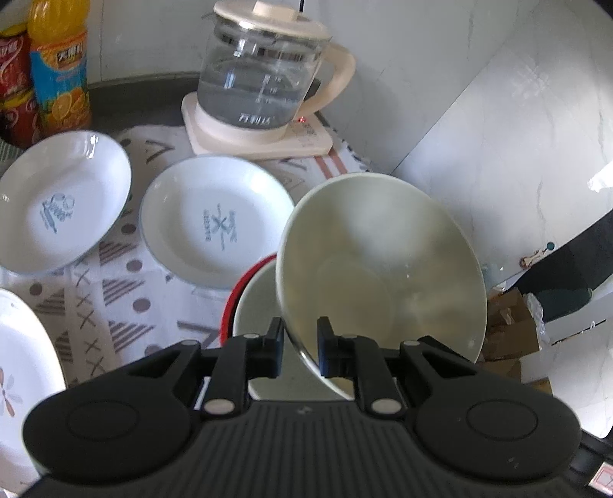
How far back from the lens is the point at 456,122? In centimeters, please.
The camera is 78.1 centimeters from the point at 456,122.
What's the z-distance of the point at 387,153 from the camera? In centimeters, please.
It's roughly 91.7 centimeters from the lens.
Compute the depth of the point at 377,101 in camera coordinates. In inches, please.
Approximately 25.5 inches.
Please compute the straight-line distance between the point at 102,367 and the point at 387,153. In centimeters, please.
They're about 97.4 centimeters apart.
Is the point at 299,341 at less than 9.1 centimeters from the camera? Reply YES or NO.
NO
